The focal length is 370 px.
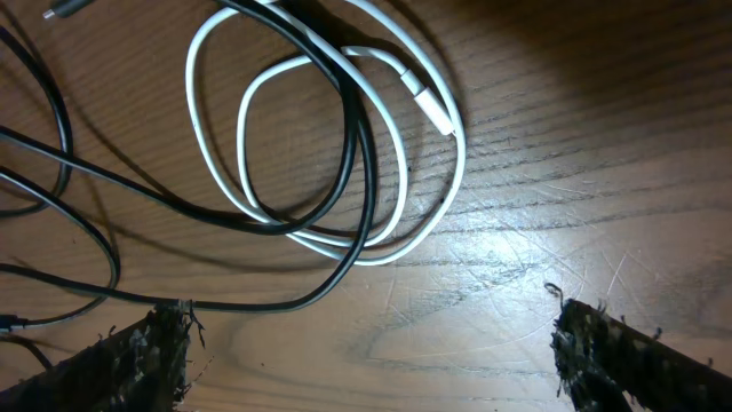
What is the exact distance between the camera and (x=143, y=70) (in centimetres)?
15.7

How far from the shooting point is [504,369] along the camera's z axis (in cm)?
17.4

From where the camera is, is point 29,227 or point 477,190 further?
point 29,227

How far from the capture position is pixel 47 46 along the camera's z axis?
166 millimetres

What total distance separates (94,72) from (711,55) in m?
0.23

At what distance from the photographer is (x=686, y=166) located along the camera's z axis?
0.12 metres

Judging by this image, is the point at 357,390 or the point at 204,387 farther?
the point at 204,387

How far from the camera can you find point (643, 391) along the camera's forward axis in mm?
67

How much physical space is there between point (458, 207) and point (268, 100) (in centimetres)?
8.6

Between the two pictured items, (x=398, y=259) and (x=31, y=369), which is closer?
(x=398, y=259)

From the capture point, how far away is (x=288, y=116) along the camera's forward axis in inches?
5.79

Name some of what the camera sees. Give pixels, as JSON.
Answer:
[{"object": "white cable", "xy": [432, 111]}, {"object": "black strand", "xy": [370, 169]}]

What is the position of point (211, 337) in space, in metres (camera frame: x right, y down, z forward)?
(-0.095, 0.084, 0.233)

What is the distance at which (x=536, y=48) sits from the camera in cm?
11.2

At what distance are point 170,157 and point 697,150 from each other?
0.20m

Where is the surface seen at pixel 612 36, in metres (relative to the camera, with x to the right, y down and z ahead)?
(0.072, -0.048, 0.106)

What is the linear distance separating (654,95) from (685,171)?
0.03m

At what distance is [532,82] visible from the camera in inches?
4.60
